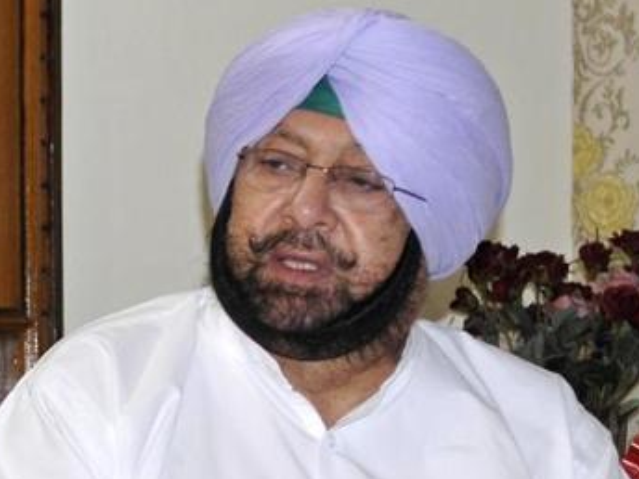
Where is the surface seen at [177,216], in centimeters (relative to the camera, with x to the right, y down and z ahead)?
(-24, -4, 335)

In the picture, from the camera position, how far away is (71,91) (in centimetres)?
328

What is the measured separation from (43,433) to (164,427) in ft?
0.43

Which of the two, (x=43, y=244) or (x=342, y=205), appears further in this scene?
(x=43, y=244)

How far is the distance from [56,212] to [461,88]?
1249mm

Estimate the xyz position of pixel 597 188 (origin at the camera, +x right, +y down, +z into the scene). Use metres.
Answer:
(0.50, -0.09, 3.59)

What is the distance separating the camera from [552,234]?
3663mm

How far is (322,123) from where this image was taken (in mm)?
2059

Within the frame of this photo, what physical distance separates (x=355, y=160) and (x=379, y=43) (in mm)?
123

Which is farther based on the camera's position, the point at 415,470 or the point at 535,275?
the point at 535,275

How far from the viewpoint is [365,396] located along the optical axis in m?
2.11

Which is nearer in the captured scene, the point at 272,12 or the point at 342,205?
the point at 342,205

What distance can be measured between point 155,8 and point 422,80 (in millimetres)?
1385

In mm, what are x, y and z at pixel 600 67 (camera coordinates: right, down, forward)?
(508, -310, 3606)

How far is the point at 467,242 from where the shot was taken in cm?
215

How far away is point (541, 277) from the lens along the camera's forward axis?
2935 millimetres

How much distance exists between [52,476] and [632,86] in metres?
1.92

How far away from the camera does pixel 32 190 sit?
124 inches

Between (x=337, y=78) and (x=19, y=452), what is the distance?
20.1 inches

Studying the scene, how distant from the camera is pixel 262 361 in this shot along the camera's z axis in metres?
2.05

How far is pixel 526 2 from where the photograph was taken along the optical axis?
3.65 metres
